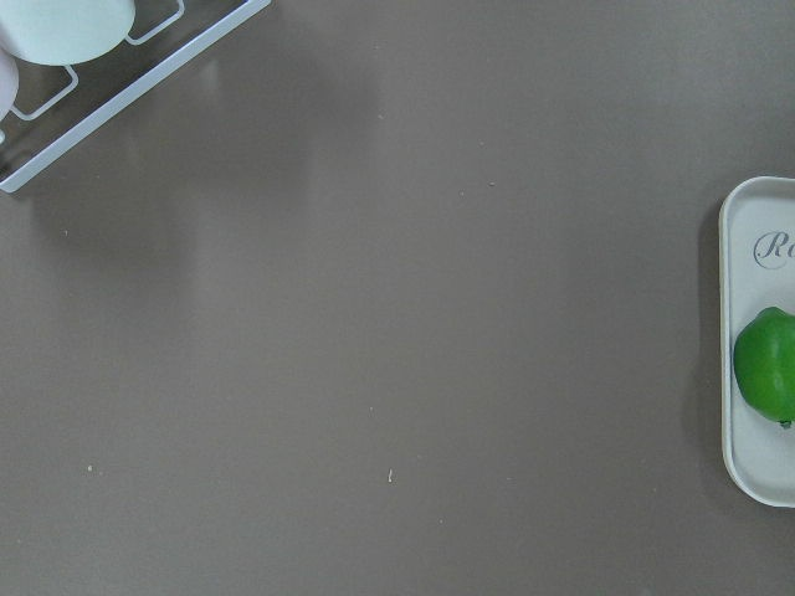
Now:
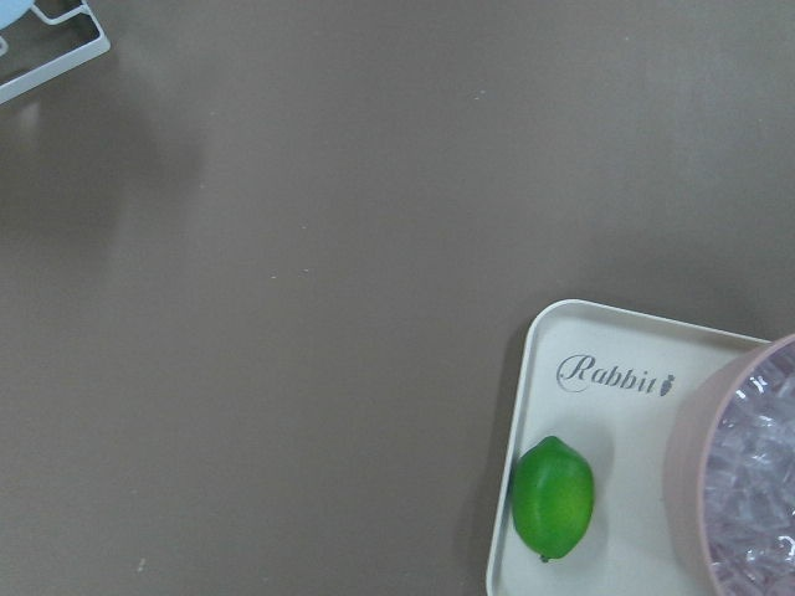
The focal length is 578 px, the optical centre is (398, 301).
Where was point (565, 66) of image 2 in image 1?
out of view
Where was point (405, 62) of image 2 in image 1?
out of view
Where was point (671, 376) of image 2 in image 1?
out of view
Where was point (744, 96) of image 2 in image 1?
out of view
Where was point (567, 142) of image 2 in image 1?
out of view
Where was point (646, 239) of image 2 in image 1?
out of view
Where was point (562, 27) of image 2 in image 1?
out of view
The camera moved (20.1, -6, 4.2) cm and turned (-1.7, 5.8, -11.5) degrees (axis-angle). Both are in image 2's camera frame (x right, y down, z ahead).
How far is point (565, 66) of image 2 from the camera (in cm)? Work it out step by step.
Same point in image 1: out of view, so can't triangulate
Depth ≈ 42.4 cm
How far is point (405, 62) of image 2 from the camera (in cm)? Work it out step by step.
Same point in image 1: out of view, so can't triangulate
Depth ≈ 40.2 cm
